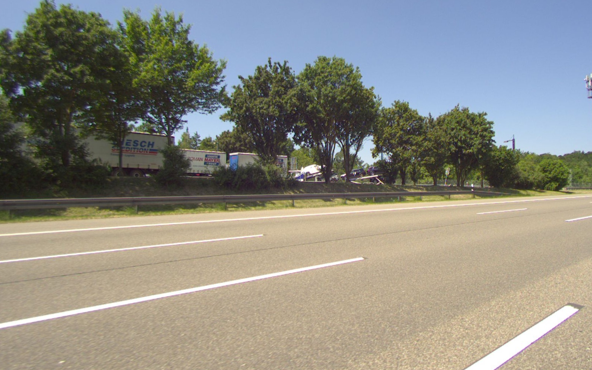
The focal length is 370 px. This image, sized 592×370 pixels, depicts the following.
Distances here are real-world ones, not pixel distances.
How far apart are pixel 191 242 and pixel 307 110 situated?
870 inches

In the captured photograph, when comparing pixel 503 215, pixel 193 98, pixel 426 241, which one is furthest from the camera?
pixel 193 98

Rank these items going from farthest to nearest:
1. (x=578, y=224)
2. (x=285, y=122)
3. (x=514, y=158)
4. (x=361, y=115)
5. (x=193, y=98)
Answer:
(x=514, y=158), (x=361, y=115), (x=285, y=122), (x=193, y=98), (x=578, y=224)

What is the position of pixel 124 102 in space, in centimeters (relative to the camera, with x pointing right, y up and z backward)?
(-1155, 536, -2593)

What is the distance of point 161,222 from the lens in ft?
42.5

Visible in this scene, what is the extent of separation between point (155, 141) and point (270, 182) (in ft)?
35.7

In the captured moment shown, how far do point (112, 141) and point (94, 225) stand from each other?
15.3 m

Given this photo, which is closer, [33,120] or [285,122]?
[33,120]

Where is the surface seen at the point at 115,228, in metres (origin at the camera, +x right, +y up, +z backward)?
(-5.26, -1.23, -11.28)

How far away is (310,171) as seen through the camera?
7101cm

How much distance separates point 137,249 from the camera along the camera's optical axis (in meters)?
8.00

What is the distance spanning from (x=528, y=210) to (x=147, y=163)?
90.3 ft

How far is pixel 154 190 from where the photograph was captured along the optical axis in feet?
77.4

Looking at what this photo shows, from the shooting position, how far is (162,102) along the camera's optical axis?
2455cm

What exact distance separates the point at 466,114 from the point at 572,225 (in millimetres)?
34618

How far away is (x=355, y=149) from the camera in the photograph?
123 ft

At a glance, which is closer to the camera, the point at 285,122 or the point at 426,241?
the point at 426,241

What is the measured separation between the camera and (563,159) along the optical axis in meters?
61.3

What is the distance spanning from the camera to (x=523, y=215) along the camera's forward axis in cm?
1618

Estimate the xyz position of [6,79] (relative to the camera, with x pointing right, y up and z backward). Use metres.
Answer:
(-15.10, 5.31, -20.47)

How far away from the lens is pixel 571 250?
7.94 meters

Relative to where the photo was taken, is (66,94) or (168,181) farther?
(168,181)

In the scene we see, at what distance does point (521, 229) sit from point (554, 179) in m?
62.7
